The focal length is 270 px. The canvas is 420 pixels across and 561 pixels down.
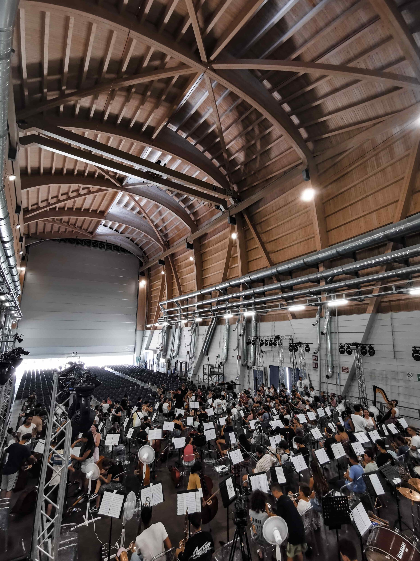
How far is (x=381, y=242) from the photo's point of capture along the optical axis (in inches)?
460

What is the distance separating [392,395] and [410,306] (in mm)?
4052

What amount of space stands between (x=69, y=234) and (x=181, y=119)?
23.4 m

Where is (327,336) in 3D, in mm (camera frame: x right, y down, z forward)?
(6429, 3075, 14772)

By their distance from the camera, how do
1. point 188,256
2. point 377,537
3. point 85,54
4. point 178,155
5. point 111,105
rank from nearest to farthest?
1. point 377,537
2. point 85,54
3. point 111,105
4. point 178,155
5. point 188,256

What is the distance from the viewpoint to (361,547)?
437cm

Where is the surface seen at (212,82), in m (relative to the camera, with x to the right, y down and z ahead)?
(0.15, -10.94, 14.81)

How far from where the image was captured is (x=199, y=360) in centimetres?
2501

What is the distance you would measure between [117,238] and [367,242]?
31.5m

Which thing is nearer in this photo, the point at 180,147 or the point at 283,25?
the point at 283,25

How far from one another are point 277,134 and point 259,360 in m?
14.8

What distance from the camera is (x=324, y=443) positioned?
7567mm

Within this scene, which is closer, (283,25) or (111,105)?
(283,25)

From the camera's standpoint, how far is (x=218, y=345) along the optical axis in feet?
76.5

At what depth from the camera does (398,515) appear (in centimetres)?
581

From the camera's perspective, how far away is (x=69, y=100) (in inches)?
450

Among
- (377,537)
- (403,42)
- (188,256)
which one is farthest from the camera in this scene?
(188,256)

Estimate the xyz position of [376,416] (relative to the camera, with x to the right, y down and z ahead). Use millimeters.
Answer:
(6611, 5407, 10683)

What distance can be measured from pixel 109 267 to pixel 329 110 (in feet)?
105

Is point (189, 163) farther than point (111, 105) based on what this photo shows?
Yes

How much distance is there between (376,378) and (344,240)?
687 centimetres

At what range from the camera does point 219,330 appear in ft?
77.6

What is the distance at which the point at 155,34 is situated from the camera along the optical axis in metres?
10.0
